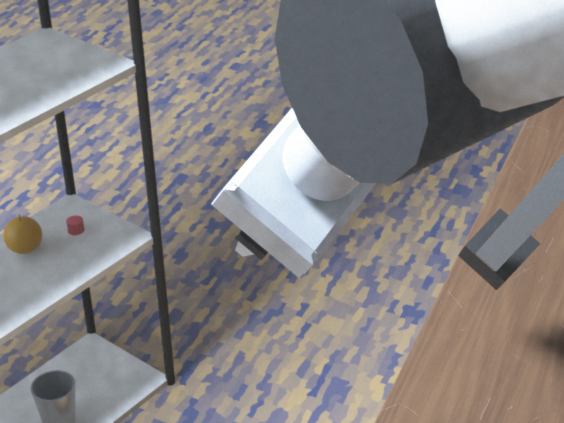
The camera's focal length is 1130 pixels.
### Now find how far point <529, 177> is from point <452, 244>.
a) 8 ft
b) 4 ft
b) 4 ft

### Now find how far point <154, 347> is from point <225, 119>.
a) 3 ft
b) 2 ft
a) 3 ft

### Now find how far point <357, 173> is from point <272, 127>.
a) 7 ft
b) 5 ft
a) 7 ft

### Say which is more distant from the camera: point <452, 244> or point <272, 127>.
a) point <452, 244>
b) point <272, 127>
b) point <272, 127>

